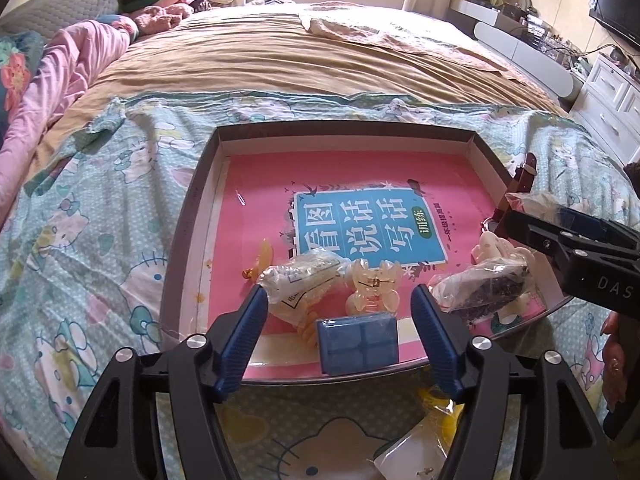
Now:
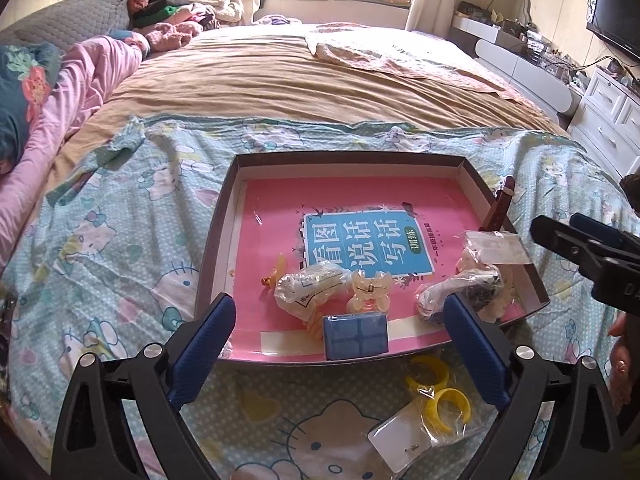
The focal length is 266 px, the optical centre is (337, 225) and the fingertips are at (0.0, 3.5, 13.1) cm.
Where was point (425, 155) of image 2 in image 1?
[432, 127]
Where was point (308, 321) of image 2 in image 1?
[298, 325]
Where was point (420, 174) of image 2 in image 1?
[426, 148]
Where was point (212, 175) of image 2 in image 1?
[192, 152]
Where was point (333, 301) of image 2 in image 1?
[330, 298]
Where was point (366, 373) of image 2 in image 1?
[371, 385]
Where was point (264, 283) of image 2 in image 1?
[245, 276]
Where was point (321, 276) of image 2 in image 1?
[314, 268]
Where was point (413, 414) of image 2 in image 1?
[427, 433]
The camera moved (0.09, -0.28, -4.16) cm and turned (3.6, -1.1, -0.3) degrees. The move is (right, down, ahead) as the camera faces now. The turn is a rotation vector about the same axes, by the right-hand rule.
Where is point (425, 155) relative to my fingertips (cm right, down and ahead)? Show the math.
Same point in image 1: (432, 127)
Lens distortion: too large to triangulate
Depth ≈ 32.2 cm
Right of the camera ≈ 11.4 cm
Down from the camera ≈ -9.1 cm
Offset = (right, down, depth) − fingertips = (11.4, -9.1, 32.2) − (0.0, 3.5, 13.1) = (11.4, -12.6, 19.1) cm
Between the fingers? no
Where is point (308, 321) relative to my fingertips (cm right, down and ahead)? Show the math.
Same point in image 1: (298, 325)
Lens distortion: small
With the camera's turn undone = (298, 325) rotated by (-3.6, 1.1, 0.3) degrees = (302, 344)
Parallax in y = 344 − 321 = 23 px
Pixels from centre = 344 − 225 = 119 px
Depth = (focal length × move down − pixels from centre × move ahead) ÷ parallax = (266 × (-0.28) − 119 × (-4.16)) ÷ 23 = (-74.48 − (-495.04)) ÷ 23 = 420.56 ÷ 23 = 18.3 cm
Right of the camera ≈ -2.1 cm
Down from the camera ≈ 6.9 cm
Offset = (right, down, depth) − fingertips = (-2.1, 6.9, 18.3) − (0.0, 3.5, 13.1) = (-2.1, 3.4, 5.2) cm
Between the fingers? no
